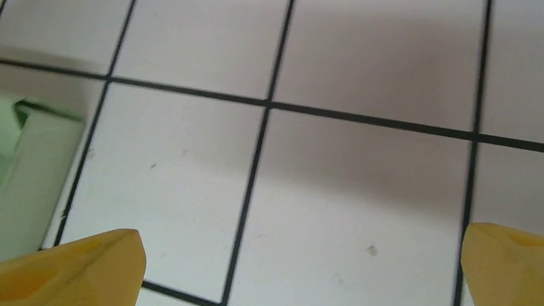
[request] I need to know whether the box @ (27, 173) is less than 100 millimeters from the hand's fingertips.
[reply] no
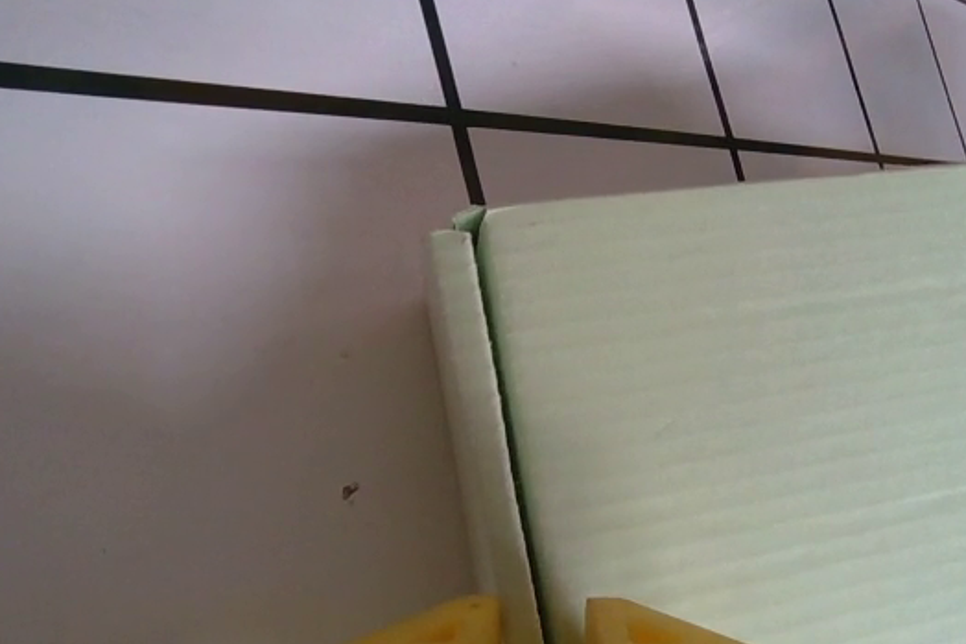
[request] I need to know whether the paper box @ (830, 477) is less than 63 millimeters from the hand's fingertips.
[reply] yes
